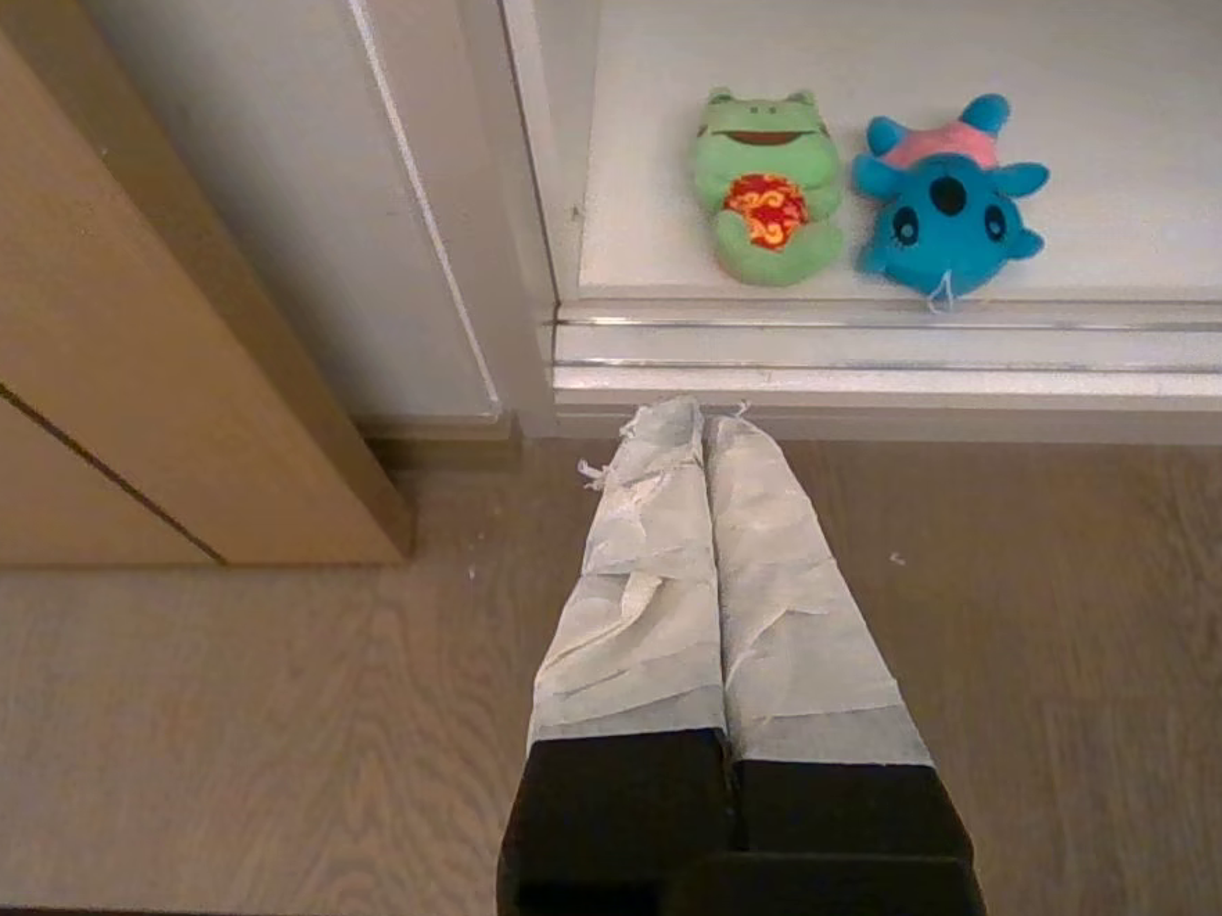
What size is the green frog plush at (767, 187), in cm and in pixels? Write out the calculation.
Real size ~ 16.2 cm
Edges: (765, 100), (770, 284)
Size in pixels = sqrt((770 - 765)**2 + (284 - 100)**2) = 184 px
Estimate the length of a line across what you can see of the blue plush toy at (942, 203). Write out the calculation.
Real size ~ 14.9 cm
Edges: (877, 217), (1046, 182)
Size in pixels = sqrt((1046 - 877)**2 + (217 - 182)**2) = 173 px
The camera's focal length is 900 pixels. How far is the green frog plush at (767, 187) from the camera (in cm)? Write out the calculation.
Distance from the camera = focal length * real size / size in pixels = 900 * 16.2 / 184 = 79.2 cm
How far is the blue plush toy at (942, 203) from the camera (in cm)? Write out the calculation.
Distance from the camera = focal length * real size / size in pixels = 900 * 14.9 / 173 = 77.5 cm
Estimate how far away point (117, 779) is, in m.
0.723
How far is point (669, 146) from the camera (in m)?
0.859
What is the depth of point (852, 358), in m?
0.770
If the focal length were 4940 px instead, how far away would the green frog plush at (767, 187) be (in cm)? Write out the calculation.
Distance from the camera = focal length * real size / size in pixels = 4940 * 16.2 / 184 = 434.9 cm
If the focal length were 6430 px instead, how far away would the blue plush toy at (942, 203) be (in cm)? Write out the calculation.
Distance from the camera = focal length * real size / size in pixels = 6430 * 14.9 / 173 = 553.8 cm
